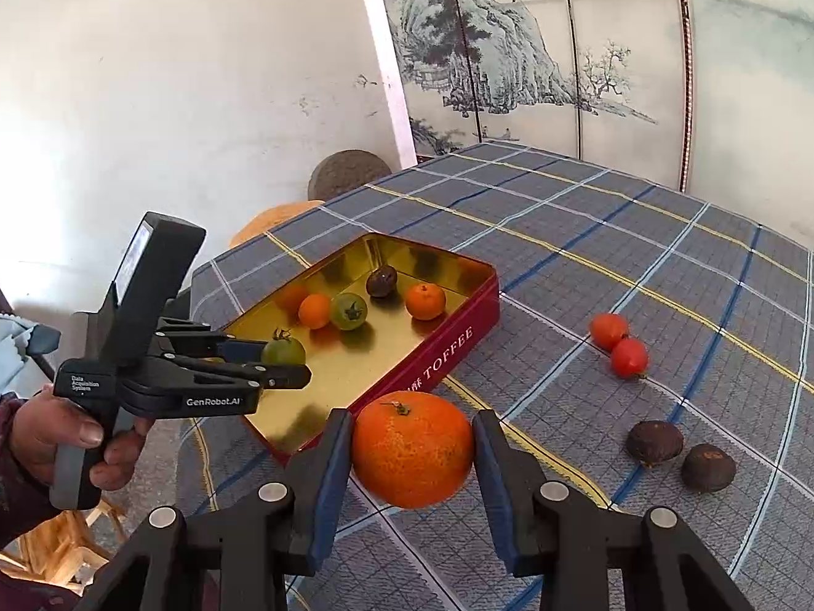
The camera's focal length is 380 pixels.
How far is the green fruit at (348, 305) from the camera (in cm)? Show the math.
Actual size: about 3.6 cm
Edge pixels: (348, 292), (348, 330)
Apparent size = 330 - 292 = 38 px
Depth = focal length * actual size / apparent size = 380 * 3.6 / 38 = 36.0 cm
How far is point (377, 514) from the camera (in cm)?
22.4
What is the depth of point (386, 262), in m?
0.44
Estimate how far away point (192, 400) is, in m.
0.18
